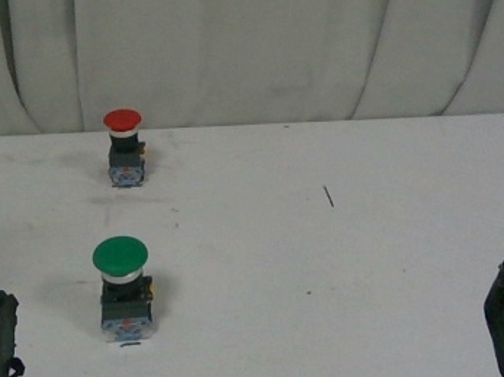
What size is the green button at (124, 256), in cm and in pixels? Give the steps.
Physical size ≈ 3.7 cm
Opposite edges: (93, 256), (147, 256)
Apparent size = 147 - 93 = 54 px
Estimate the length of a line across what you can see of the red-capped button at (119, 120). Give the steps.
Physical size ≈ 3.8 cm
Opposite edges: (103, 120), (141, 120)
Apparent size = 141 - 103 = 38 px
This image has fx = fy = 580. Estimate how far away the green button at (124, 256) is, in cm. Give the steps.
Distance from the camera = focal length × physical size / apparent size = 580 × 3.7 / 54 = 39.7 cm
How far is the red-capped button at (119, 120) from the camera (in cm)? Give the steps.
Distance from the camera = focal length × physical size / apparent size = 580 × 3.8 / 38 = 58.0 cm
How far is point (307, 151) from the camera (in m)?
0.662
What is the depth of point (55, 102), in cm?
68.5
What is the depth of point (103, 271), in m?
0.393
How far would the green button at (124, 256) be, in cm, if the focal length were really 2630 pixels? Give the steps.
Distance from the camera = focal length × physical size / apparent size = 2630 × 3.7 / 54 = 180.2 cm
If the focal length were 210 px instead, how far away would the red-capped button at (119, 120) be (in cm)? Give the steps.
Distance from the camera = focal length × physical size / apparent size = 210 × 3.8 / 38 = 21.0 cm
